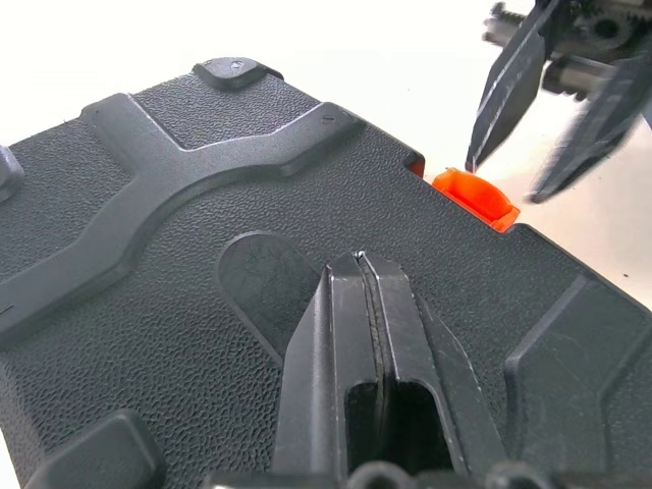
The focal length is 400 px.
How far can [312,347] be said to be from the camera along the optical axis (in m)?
0.065

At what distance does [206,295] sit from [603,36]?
15.9 cm

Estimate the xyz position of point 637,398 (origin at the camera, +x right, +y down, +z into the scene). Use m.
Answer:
(0.081, 0.040, 0.103)

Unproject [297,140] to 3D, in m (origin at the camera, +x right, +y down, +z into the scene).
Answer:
(-0.010, -0.039, 0.148)

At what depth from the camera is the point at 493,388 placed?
0.100 metres

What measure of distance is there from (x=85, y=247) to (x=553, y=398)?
0.452ft

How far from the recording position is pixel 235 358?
0.105m

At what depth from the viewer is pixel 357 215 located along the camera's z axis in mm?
133

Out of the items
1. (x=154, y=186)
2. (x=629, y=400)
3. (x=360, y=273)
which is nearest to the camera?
(x=360, y=273)

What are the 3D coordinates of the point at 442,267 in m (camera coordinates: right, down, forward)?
(0.035, 0.006, 0.119)

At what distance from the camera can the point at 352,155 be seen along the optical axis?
14.9cm

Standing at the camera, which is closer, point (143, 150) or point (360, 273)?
point (360, 273)

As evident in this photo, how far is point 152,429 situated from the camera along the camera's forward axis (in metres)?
0.094

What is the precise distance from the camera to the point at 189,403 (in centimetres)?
9.7

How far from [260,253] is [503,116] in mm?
106

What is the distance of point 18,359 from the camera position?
105 mm

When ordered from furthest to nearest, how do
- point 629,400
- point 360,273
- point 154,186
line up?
point 154,186 > point 629,400 > point 360,273

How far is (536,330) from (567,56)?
0.355 feet

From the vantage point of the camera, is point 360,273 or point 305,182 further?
point 305,182

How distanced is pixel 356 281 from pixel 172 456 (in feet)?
0.199

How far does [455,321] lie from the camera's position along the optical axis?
0.110 meters

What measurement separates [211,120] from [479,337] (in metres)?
0.125

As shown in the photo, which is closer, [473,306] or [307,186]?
[473,306]
